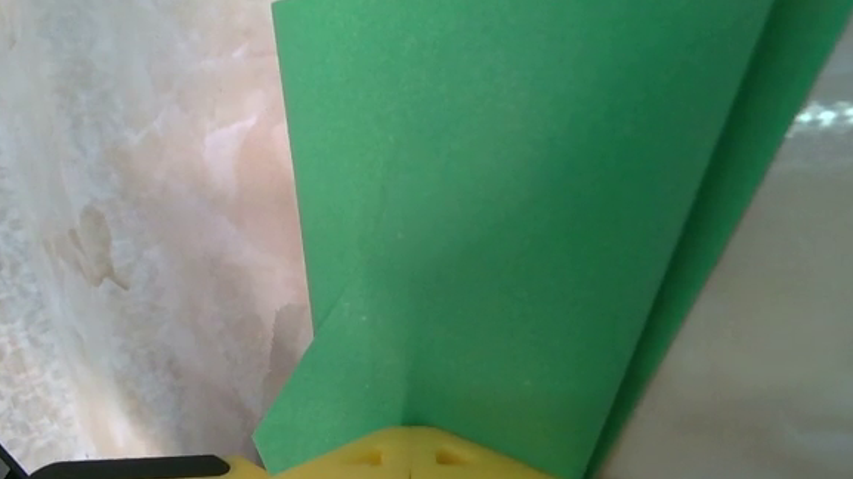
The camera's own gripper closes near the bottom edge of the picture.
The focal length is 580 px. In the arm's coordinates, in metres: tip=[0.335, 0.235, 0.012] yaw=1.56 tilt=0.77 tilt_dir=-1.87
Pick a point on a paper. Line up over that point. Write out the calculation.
Paper: pixel (528, 172)
Spot straight below the gripper: (434, 442)
Gap right in the image ≈ 0.019 m
Gap up in the image ≈ 0.047 m
Image right, in the arm's axes = (cos(yaw), sin(yaw)) = (cos(1.56), sin(1.56)) = (0.011, 1.000)
Image up, in the arm's axes = (-sin(yaw), cos(yaw)) = (-1.000, 0.011)
Move = gap right * image right + gap up * image up = 0.019 * (0.011, 1.000) + 0.047 * (-1.000, 0.011) = (-0.047, 0.020) m
Target = tip + move = (0.335, 0.235) + (-0.047, 0.020) = (0.288, 0.255) m
Distance to move = sqrt((-0.047)^2 + 0.020^2) = 0.051 m
Lined up before the move (within 0.02 m)? 0.051 >= 0.02, so no
